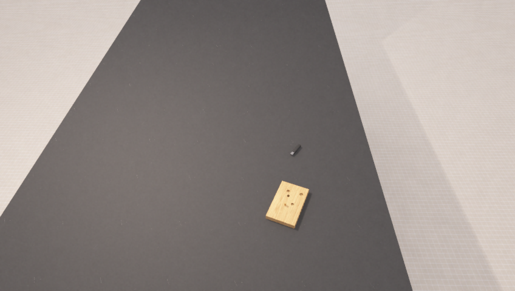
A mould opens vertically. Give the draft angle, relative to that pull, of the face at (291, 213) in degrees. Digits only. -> 90
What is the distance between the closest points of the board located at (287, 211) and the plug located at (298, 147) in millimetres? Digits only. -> 122
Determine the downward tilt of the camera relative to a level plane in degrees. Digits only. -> 45
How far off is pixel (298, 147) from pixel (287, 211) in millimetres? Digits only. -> 267
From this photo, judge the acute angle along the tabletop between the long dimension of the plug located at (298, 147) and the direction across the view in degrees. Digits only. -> 55
